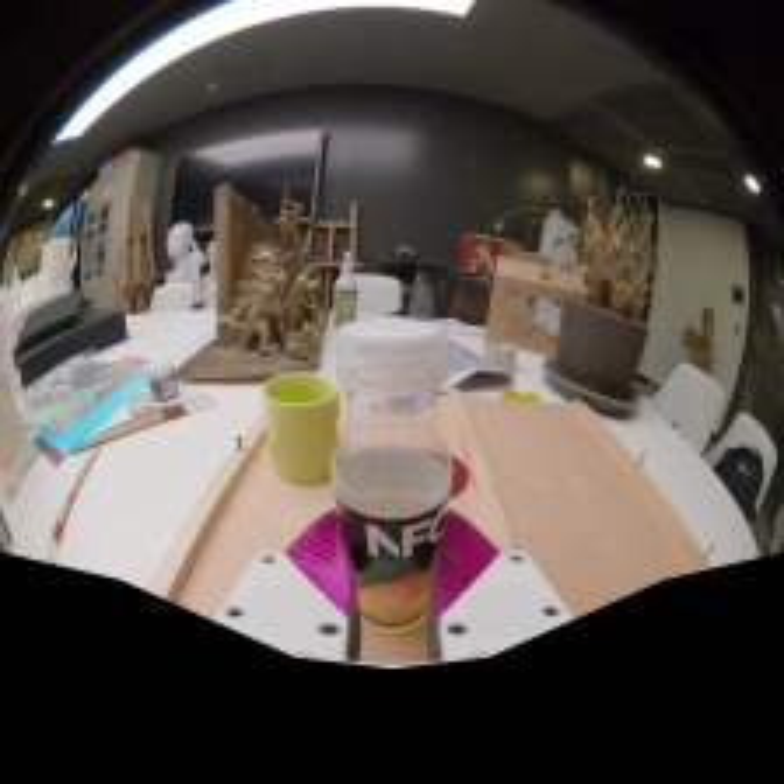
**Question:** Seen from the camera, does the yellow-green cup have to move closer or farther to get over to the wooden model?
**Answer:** Farther.

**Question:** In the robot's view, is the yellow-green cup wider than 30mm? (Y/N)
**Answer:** Y.

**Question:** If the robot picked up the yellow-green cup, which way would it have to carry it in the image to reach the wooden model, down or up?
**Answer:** Up.

